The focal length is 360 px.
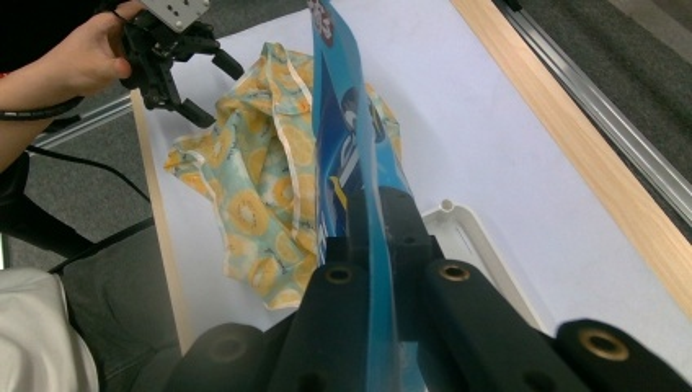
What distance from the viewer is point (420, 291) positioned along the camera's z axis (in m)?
0.077

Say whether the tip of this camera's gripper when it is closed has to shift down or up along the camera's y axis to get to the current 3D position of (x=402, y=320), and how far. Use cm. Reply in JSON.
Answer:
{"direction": "down", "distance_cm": 2.1}

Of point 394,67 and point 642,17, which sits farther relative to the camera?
point 642,17

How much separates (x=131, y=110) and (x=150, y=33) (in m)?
1.219

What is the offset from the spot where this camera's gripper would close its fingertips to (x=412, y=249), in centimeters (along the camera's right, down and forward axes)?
(0.7, 0.4, -3.0)

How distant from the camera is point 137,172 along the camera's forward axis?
1.295m

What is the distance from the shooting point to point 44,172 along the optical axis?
1341 millimetres

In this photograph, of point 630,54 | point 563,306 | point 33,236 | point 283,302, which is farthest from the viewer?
point 630,54

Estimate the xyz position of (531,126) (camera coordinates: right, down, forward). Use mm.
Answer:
(242, -91, 457)

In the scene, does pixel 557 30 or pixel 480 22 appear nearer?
pixel 480 22

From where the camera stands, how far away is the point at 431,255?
8.3 centimetres

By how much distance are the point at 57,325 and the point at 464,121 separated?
23.65 inches

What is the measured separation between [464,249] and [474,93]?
21.8cm

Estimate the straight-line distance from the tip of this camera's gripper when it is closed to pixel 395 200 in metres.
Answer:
0.011

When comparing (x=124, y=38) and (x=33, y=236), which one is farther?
(x=33, y=236)

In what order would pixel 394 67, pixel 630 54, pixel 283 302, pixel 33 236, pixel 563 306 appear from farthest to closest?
1. pixel 630 54
2. pixel 33 236
3. pixel 394 67
4. pixel 563 306
5. pixel 283 302

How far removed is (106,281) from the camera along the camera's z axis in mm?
528

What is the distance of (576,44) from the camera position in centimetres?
126.0

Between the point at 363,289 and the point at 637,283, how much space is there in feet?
1.463

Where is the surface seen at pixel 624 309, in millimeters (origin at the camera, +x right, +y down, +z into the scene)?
(296, 120, 372)

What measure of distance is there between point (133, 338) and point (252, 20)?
137.5 centimetres

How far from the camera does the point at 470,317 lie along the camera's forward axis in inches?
2.40

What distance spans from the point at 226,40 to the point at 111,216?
38.74 inches

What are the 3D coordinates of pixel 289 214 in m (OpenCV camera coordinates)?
(-0.055, 0.018, 0.356)

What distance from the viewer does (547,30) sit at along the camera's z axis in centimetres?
129.7

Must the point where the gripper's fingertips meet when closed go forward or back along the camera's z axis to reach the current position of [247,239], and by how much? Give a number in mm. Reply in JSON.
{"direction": "forward", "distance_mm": 245}

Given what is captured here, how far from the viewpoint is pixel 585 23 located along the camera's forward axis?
1.287 metres
